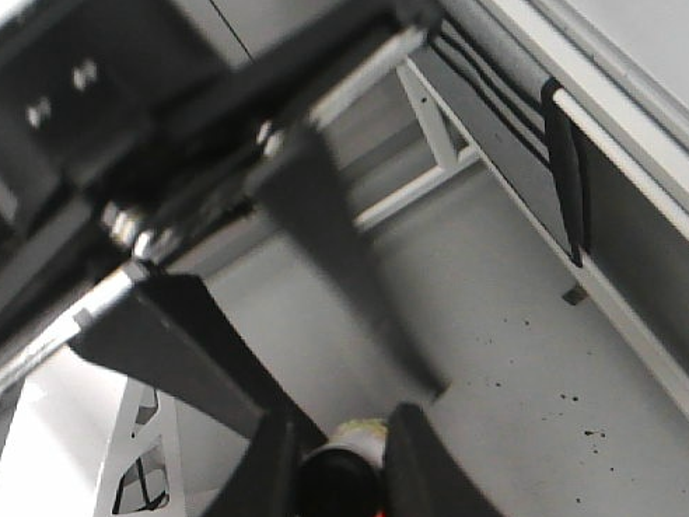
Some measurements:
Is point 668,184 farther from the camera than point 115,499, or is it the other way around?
Point 115,499, by depth.
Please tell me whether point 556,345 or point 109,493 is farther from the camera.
The farther one is point 556,345.
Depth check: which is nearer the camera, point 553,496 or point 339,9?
Point 339,9.
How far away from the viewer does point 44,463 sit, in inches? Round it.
21 in.
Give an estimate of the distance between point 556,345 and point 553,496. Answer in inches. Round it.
About 10 in, straight-line.
